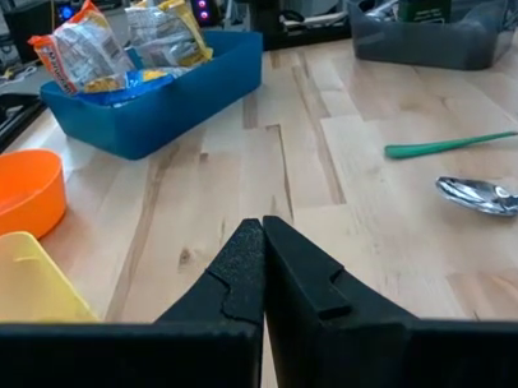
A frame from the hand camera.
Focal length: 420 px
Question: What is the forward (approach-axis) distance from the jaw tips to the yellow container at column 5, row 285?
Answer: 122 mm.

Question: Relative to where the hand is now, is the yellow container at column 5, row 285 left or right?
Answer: Left.

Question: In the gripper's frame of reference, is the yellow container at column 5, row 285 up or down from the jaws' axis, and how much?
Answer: 107 mm down.

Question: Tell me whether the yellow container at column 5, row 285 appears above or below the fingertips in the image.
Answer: Below.

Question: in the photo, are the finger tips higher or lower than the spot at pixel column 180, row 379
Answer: Higher.

